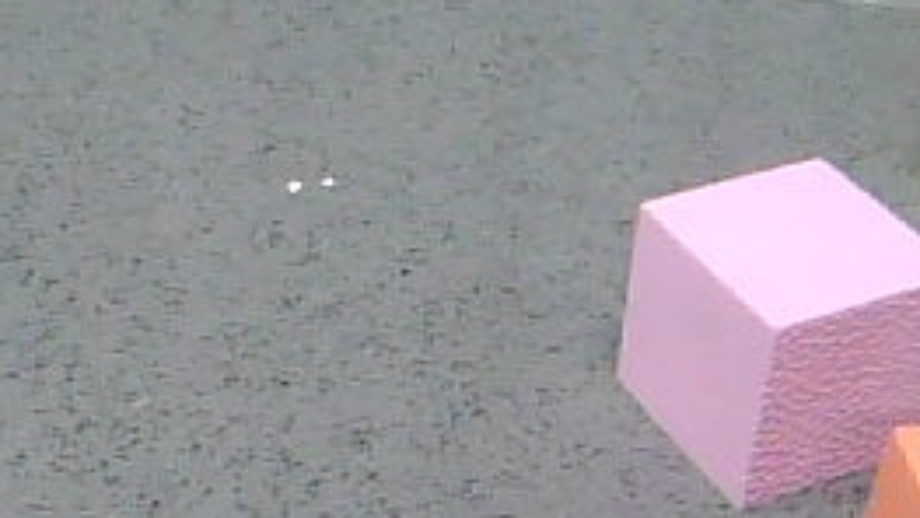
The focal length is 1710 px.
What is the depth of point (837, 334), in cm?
42.3
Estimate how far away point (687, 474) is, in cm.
45.8
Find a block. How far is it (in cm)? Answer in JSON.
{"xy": [788, 323], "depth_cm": 41.3}
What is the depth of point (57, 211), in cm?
54.6
